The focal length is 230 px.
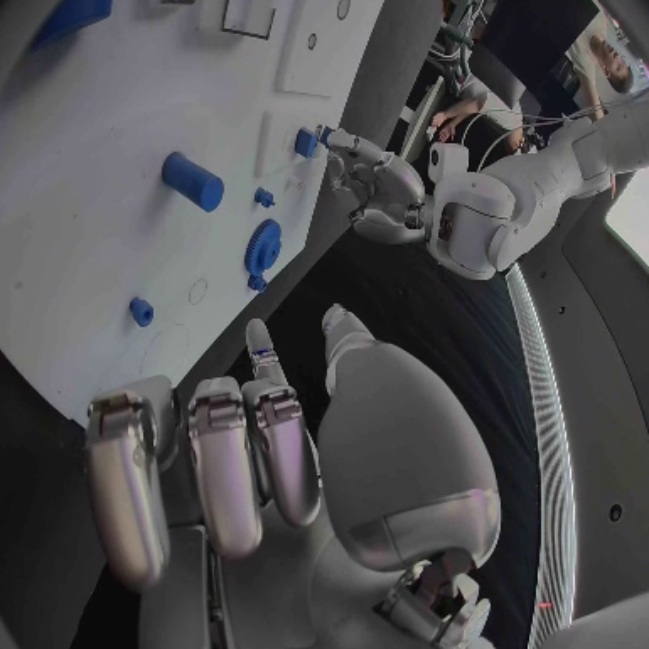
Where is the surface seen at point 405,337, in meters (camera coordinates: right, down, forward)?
(0.380, 0.047, 1.026)

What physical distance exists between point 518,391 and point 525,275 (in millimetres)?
1507

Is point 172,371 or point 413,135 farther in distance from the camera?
point 413,135

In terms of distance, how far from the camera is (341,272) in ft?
3.64

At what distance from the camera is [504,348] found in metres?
1.39

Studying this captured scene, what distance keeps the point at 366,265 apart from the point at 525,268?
7.519ft

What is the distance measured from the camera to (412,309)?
1155 mm

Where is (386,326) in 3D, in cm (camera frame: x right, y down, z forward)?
(28.7, 0.4, 102.4)

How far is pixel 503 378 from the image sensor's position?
118.3 centimetres

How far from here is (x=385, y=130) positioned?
50.9 centimetres

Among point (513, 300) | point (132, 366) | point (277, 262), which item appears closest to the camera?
point (132, 366)

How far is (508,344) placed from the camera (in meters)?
1.44

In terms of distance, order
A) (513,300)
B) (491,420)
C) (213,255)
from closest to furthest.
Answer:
(213,255) → (491,420) → (513,300)

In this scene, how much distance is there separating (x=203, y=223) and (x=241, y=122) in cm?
7.2

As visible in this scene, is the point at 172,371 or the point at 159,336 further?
the point at 172,371

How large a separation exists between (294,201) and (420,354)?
0.88 m

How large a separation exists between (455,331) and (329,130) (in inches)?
49.37

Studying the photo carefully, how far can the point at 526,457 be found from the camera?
0.92 metres

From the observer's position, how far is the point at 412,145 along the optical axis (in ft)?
4.63

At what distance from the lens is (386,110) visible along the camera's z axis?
1.422ft

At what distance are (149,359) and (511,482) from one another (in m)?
1.44

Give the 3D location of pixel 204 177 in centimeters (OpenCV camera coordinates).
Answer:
(-6.2, -6.2, 10.1)

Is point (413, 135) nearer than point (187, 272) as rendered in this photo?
No
